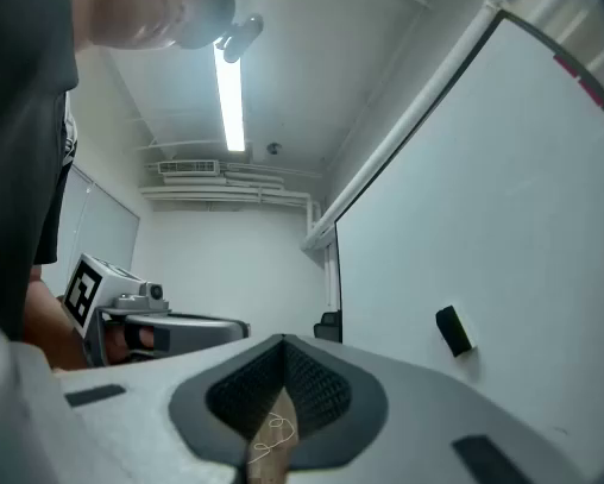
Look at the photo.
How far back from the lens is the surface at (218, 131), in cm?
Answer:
The surface at (218, 131) sits about 215.8 cm away.
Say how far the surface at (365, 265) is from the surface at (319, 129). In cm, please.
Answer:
Best guess: 216.7 cm.
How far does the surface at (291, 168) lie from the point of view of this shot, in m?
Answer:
Maybe 2.965 m.
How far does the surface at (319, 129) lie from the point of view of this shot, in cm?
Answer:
That's 223.9 cm.
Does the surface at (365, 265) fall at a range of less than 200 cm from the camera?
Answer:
yep
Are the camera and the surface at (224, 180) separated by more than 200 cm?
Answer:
yep
